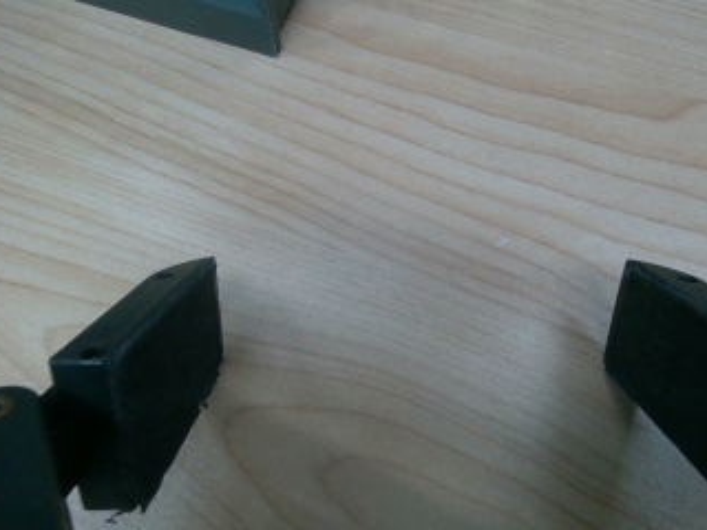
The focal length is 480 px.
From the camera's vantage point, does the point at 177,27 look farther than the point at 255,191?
Yes

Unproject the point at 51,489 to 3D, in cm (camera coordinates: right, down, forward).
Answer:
(-2.9, 2.1, 4.6)

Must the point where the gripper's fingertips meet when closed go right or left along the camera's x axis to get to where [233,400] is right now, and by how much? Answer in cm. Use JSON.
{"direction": "left", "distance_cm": 3.6}

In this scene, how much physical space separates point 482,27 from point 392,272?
9.0cm

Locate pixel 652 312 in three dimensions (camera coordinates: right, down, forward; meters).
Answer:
(0.048, 0.008, 0.076)

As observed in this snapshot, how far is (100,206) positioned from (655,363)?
125 mm

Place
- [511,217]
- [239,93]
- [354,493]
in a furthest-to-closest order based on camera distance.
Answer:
[239,93], [511,217], [354,493]

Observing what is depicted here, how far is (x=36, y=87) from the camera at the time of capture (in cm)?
14.2

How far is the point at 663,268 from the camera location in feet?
0.259

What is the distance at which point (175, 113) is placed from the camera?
13.5 centimetres

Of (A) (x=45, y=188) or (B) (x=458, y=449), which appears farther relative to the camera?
(A) (x=45, y=188)

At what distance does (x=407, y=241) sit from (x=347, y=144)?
33mm

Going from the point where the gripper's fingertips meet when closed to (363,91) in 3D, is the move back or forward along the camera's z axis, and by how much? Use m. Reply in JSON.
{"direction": "forward", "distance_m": 0.025}

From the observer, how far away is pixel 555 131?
12.8cm

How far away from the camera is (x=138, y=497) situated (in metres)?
0.065

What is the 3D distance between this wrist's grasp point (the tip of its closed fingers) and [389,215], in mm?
20

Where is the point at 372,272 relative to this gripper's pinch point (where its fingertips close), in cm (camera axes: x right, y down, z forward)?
(-0.7, -0.5, -0.1)

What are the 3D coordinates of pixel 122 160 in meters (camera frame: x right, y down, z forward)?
(-0.061, -0.028, 0.128)

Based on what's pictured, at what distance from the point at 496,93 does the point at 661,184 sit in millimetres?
50

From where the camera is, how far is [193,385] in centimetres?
8.0

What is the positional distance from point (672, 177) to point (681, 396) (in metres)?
0.073

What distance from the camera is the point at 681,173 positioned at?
0.396 feet

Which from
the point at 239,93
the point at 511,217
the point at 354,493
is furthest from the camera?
the point at 239,93

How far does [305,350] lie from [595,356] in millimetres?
61

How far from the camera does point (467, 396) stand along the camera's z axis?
0.320ft

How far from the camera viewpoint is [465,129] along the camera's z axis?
0.424 feet
